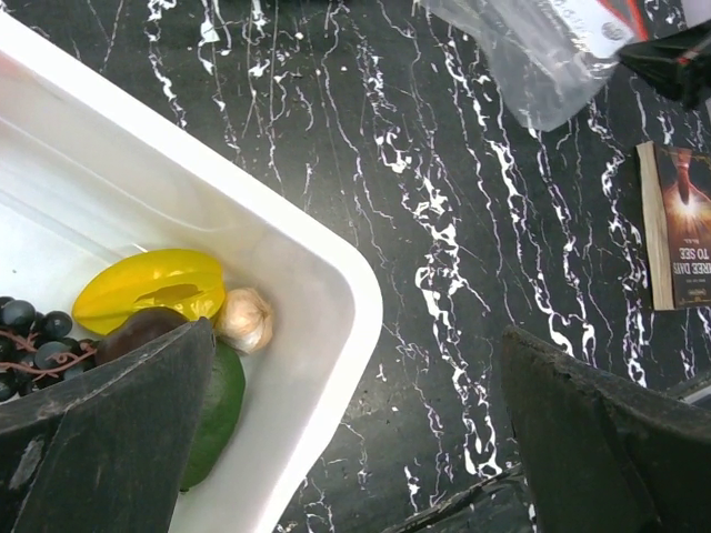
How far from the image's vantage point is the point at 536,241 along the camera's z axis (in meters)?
0.517

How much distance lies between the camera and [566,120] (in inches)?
21.92

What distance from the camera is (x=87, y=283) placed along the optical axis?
1.111ft

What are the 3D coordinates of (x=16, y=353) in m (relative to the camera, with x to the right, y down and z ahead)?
(-0.211, 0.054, 0.296)

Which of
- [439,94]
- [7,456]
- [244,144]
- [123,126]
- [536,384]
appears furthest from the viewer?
[439,94]

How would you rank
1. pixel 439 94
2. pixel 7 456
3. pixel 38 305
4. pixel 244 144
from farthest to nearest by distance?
pixel 439 94 → pixel 244 144 → pixel 38 305 → pixel 7 456

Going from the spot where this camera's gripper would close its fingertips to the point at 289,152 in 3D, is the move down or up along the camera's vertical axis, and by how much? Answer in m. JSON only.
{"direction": "up", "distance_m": 0.118}

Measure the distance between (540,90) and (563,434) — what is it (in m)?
0.532

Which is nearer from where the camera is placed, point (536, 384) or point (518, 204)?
point (536, 384)

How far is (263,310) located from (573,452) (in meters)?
0.281

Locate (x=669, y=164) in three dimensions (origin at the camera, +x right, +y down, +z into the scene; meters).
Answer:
(0.399, -0.129, 0.601)

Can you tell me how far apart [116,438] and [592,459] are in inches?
3.50

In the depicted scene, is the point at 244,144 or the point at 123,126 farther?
the point at 244,144

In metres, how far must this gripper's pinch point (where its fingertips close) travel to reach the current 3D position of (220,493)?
0.197

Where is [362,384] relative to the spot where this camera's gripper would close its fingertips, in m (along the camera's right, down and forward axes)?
(0.007, 0.083, 0.270)

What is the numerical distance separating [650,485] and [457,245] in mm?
413

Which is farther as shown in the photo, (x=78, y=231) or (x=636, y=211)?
(x=636, y=211)

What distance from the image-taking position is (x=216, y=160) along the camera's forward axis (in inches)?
9.64

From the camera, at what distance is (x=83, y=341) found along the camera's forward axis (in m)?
0.324

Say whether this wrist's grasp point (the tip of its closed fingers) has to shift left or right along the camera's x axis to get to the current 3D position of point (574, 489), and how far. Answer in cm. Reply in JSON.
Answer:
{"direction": "right", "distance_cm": 4.4}

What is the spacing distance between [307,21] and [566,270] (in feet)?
1.214

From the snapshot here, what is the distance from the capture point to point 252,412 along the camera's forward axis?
1.079 ft

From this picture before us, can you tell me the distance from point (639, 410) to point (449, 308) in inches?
15.26

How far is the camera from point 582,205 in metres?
0.551

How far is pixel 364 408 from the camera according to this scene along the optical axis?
0.417 metres

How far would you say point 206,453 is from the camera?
1.046ft

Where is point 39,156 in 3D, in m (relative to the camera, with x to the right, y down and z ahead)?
(-0.209, -0.073, 0.316)
